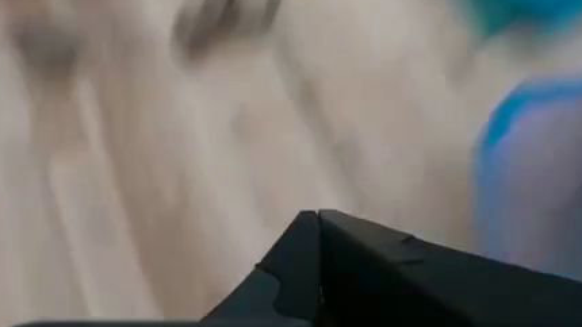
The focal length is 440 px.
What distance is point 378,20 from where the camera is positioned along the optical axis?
393 millimetres

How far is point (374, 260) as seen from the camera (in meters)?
0.075

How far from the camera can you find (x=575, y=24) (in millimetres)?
384

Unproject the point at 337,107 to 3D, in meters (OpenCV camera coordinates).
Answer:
(0.039, -0.048, 0.376)

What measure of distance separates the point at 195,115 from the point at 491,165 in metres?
0.238

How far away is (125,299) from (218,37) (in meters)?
0.238

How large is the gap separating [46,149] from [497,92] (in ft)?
1.286

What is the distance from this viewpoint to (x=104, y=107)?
38.2 centimetres

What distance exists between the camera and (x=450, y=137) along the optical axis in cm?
36.7

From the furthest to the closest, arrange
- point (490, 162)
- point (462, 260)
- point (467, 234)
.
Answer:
point (467, 234) > point (490, 162) > point (462, 260)

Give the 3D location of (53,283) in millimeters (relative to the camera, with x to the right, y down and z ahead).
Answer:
(-193, 97, 348)

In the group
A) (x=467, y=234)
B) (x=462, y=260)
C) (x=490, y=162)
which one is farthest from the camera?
(x=467, y=234)

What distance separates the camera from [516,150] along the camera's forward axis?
24.8cm

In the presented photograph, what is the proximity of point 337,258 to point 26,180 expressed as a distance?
0.375 m

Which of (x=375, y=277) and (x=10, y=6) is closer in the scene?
(x=375, y=277)

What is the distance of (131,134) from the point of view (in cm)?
37.5

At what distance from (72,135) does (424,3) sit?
336 mm

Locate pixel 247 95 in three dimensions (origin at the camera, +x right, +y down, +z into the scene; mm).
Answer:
(-39, -60, 381)

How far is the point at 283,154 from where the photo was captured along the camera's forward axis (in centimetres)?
36.8

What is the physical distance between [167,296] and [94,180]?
117 mm

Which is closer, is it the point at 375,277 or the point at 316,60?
the point at 375,277

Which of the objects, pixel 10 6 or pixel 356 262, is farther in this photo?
pixel 10 6

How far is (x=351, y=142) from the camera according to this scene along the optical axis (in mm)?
369
